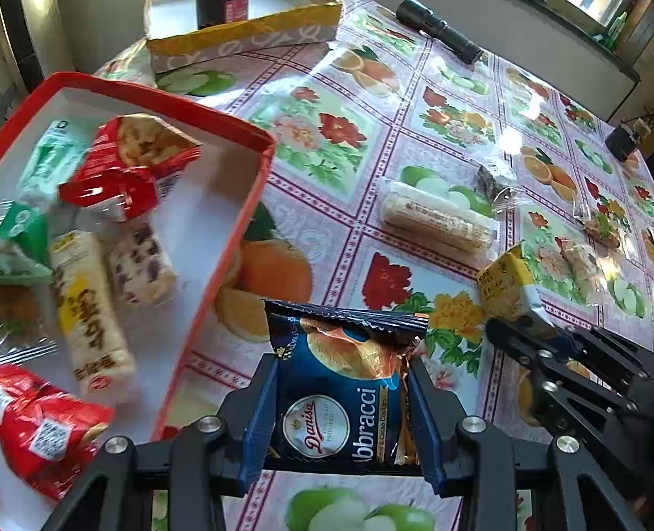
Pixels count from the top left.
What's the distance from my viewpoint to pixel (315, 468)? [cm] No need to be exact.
Approx. 9 cm
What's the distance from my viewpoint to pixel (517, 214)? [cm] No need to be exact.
Approx. 26 cm
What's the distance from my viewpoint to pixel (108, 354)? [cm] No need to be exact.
Approx. 12 cm
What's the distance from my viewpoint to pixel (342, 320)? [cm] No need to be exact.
Approx. 11 cm
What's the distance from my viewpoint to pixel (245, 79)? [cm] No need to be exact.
Approx. 23 cm
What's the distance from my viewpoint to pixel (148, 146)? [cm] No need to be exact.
Approx. 13 cm
